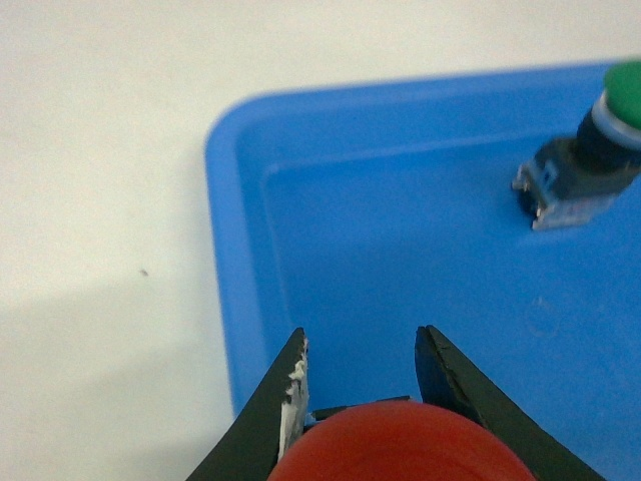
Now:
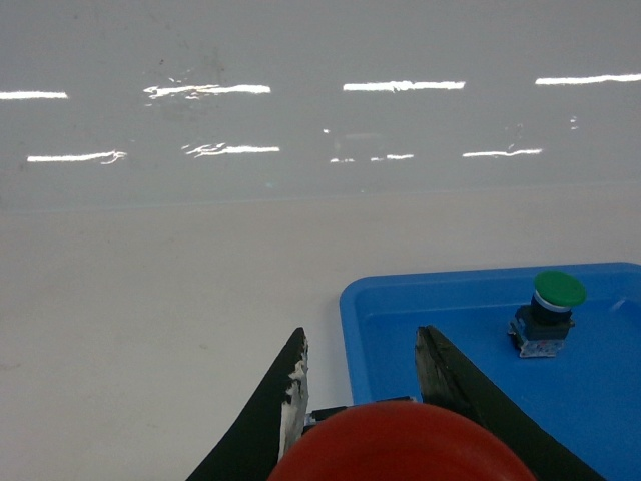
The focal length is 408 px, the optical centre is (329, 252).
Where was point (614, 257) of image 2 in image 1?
out of view
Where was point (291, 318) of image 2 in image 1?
[125, 184]
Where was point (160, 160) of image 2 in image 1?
out of view
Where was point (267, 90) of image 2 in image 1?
out of view
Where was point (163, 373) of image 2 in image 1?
out of view
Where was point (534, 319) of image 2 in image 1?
[579, 162]
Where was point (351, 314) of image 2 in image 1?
[226, 172]
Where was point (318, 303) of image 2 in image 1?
[179, 151]
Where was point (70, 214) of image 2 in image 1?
out of view
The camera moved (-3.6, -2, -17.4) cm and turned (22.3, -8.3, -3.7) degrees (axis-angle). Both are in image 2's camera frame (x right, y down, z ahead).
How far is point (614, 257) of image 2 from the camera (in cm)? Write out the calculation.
In image 1: out of view, so can't triangulate
Estimated depth ≈ 46.5 cm
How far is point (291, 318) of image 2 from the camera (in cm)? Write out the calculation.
In image 1: (125, 184)
Lens distortion: small
Without the rotation = (125, 184) rotated by (-22.3, 8.3, 3.7) degrees = (193, 334)
Shift in x = 193 - 291 = -98 px
Pixels from centre = 193 - 329 = -136 px
Depth = (focal length × move right - pixels from centre × move ahead) / shift = (408 × (-3.6) - (-136) × (-17.4)) / (-98) = (-1468.8 - 2366.4) / (-98) = -3835.2 / (-98) = 39.1 cm
